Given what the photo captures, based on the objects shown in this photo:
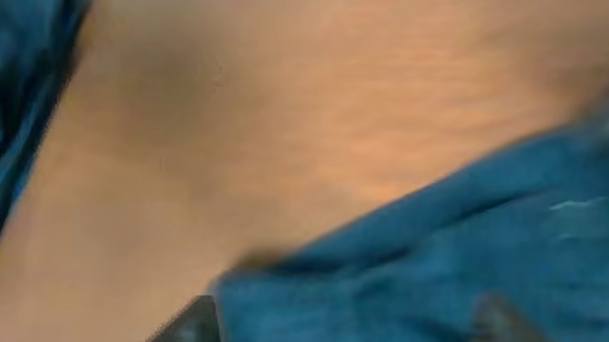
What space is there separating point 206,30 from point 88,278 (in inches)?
7.26

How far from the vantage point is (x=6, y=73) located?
43.5cm

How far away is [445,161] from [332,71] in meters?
0.092

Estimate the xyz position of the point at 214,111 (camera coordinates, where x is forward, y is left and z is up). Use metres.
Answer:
(0.371, 0.058, 0.039)

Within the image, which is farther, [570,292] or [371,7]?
[371,7]

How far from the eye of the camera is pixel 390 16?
1.076 feet

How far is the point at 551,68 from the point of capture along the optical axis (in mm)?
278

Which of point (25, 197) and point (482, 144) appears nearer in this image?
point (482, 144)

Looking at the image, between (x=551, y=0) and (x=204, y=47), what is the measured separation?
8.88 inches

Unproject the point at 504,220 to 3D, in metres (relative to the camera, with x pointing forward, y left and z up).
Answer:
(0.271, -0.099, -0.024)

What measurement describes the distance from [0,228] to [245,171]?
0.209 m

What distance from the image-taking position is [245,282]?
0.321 meters

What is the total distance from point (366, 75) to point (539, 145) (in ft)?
0.350

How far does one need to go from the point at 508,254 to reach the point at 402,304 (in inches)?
2.26

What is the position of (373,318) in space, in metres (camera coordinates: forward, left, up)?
(0.286, -0.035, -0.074)

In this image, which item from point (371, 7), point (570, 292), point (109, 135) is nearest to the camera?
point (570, 292)

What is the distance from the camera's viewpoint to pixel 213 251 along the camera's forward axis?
34.6cm

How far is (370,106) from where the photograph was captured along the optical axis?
320 mm

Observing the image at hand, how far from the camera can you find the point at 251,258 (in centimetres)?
33.3

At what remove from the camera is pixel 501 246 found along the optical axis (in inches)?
10.61

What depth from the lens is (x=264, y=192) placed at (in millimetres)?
339

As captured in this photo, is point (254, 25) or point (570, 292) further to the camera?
point (254, 25)

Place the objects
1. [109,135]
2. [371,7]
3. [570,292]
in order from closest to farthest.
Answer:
[570,292], [371,7], [109,135]
